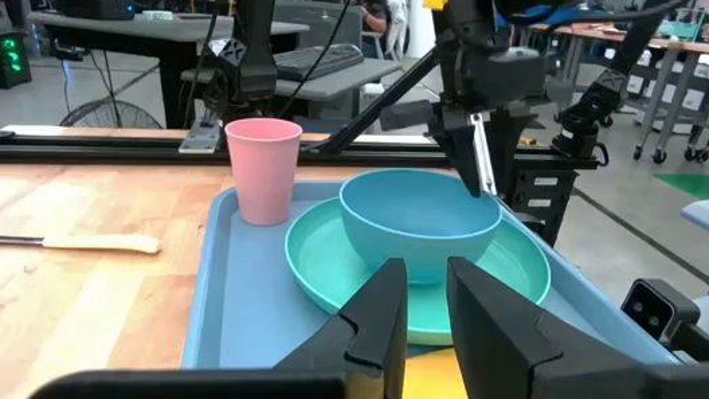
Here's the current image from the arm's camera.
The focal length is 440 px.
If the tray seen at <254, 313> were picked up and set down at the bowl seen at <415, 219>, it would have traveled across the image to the right.
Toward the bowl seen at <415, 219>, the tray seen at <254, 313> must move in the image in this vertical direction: up.
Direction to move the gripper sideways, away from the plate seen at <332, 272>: right.
